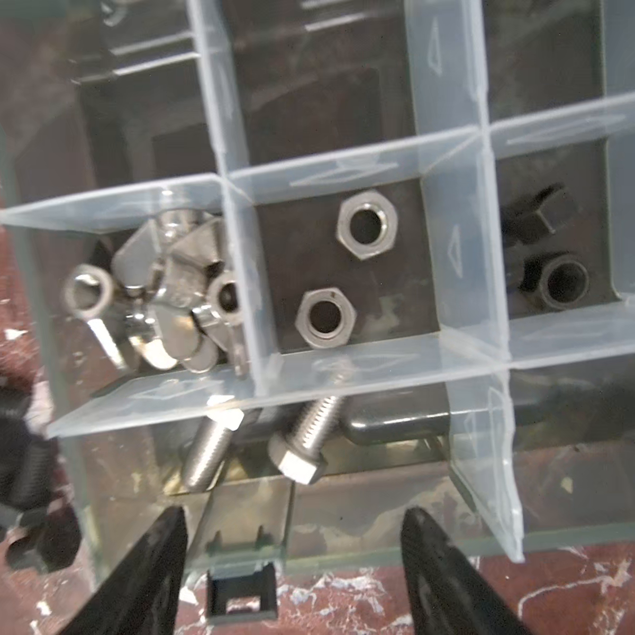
**Question:** Give the along-axis distance from the fingertip plane to the box at column 344, row 527. Reply in plain English.
**Answer:** Roughly 3.1 cm ahead of the tips.

**Question:** Measure the sideways offset of the box at column 344, row 527 from the jaws. Reply in plain English.
**Answer:** 2.0 cm to the right or so.

**Question:** How much up-down offset separates the box at column 344, row 527 from the TCP's approach line in the tool frame? Reply in plain English.
**Answer:** You need 4.7 cm down.

